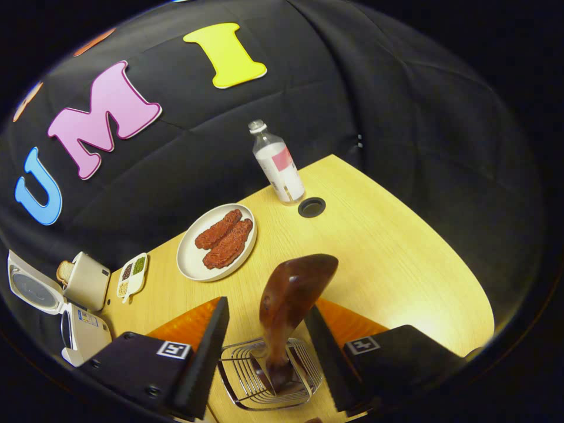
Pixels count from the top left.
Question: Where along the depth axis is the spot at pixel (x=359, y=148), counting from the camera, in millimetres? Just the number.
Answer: 741

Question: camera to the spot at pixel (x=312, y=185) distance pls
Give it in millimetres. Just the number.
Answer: 418

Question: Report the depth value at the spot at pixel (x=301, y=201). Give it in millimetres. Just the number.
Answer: 394

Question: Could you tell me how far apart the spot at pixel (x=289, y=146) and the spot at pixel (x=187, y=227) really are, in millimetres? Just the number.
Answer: 470

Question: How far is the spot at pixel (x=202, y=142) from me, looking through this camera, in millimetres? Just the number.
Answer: 470

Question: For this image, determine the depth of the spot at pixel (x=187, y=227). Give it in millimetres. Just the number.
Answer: 594

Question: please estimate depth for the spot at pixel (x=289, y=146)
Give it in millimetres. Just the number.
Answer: 602

